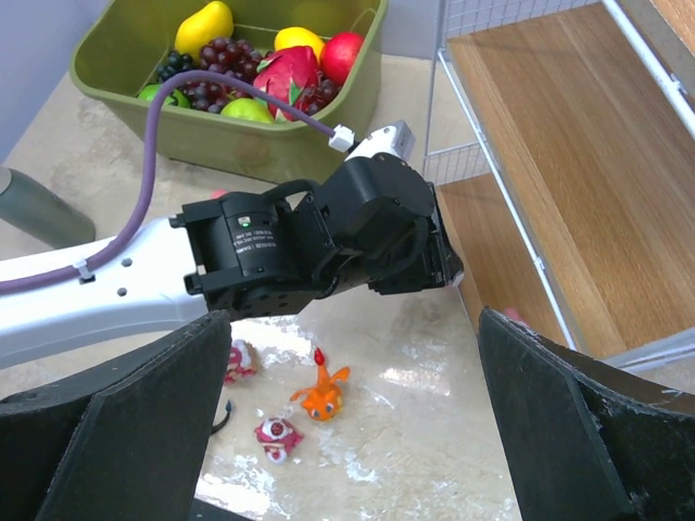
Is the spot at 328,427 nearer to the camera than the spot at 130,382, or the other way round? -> The spot at 130,382
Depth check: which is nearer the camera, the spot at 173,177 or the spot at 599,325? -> The spot at 599,325
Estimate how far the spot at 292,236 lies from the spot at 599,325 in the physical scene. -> Approx. 20.7 cm
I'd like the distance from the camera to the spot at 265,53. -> Approx. 69.5 cm
